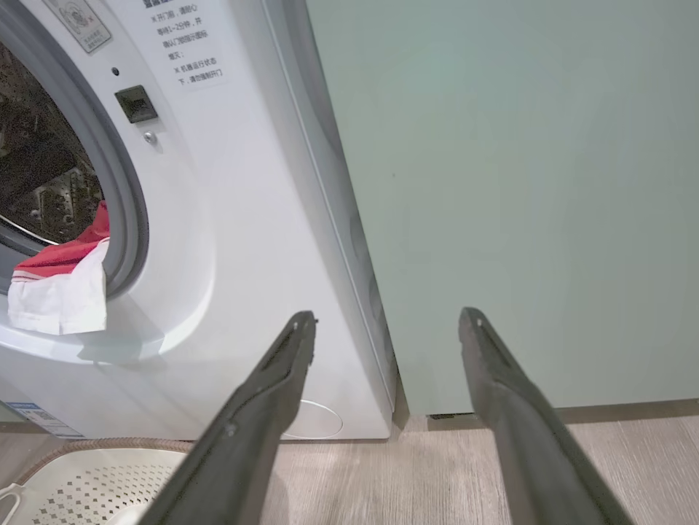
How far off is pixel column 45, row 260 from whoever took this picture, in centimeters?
Maybe 41.9 centimeters.
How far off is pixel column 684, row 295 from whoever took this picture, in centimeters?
Maybe 28.0 centimeters.
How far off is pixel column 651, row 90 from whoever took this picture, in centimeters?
Maybe 19.3 centimeters.
